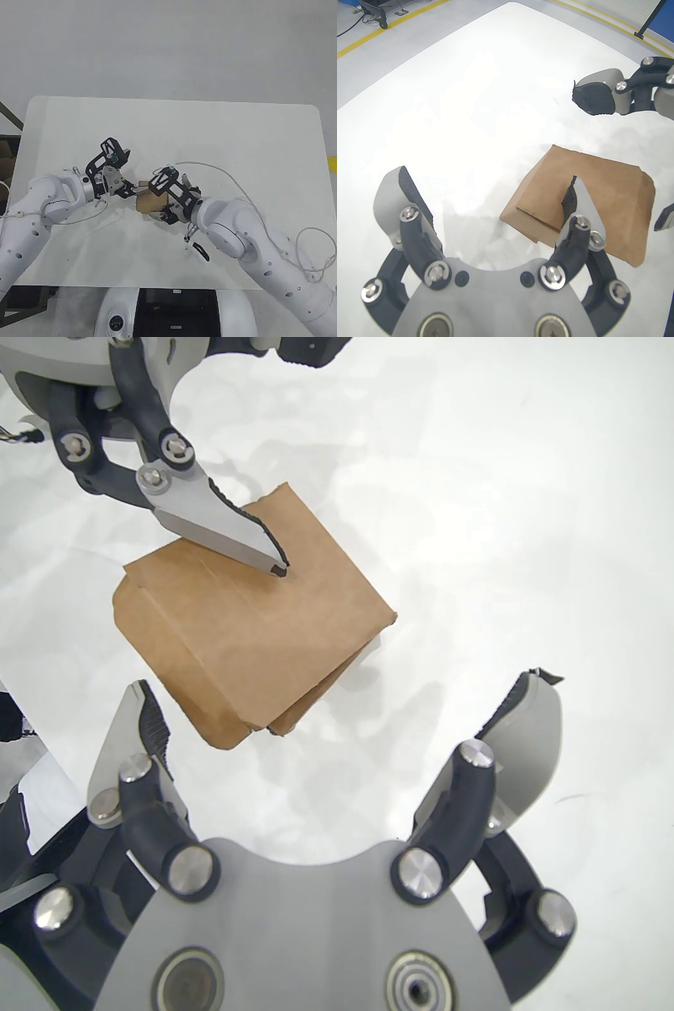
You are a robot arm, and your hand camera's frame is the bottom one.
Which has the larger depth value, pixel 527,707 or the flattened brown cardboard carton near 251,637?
the flattened brown cardboard carton near 251,637
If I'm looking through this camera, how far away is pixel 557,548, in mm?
206 millimetres
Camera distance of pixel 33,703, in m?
0.245 metres
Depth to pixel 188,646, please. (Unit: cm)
10.9 centimetres
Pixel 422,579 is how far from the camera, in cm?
21.4 centimetres
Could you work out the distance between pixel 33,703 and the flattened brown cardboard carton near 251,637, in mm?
271 millimetres
